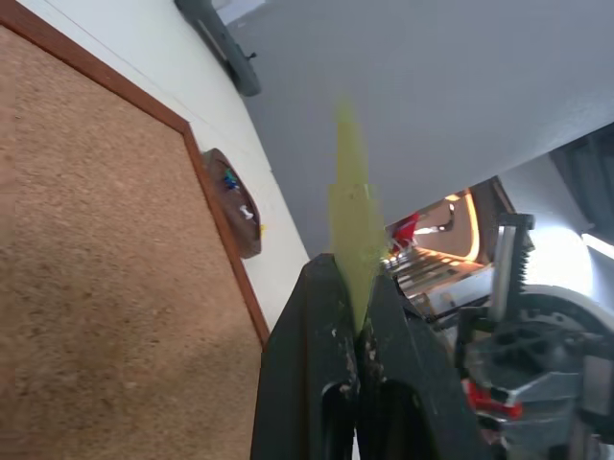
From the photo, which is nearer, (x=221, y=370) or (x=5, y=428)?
(x=5, y=428)

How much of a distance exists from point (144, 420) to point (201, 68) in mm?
461

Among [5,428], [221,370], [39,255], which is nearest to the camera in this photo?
[5,428]

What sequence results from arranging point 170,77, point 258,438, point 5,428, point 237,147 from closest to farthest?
point 258,438 < point 5,428 < point 170,77 < point 237,147

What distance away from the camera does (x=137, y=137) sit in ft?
0.700

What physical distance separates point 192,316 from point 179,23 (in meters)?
0.438

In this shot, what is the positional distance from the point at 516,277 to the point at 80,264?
170 millimetres

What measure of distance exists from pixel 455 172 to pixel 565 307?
75.3cm

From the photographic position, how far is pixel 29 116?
5.46 inches

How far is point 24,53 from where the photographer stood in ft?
0.496

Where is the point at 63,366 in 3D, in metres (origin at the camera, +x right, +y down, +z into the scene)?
(-0.072, 0.039, 0.109)

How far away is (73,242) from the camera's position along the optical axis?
0.437 ft

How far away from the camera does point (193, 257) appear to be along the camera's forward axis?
0.217 m

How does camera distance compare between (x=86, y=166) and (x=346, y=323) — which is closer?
(x=346, y=323)

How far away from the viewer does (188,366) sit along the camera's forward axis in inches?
6.58

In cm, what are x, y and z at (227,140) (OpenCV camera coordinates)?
(-9.7, -11.2, 45.4)

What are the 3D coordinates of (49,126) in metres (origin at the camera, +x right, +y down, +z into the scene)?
(-0.103, -0.042, 0.147)

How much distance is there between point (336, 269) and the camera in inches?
2.94

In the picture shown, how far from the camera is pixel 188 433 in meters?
0.148

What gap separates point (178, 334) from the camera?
0.170 metres

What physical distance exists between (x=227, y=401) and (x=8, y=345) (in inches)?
4.36

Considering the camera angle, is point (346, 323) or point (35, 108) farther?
point (35, 108)

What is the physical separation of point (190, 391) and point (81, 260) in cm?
7.2
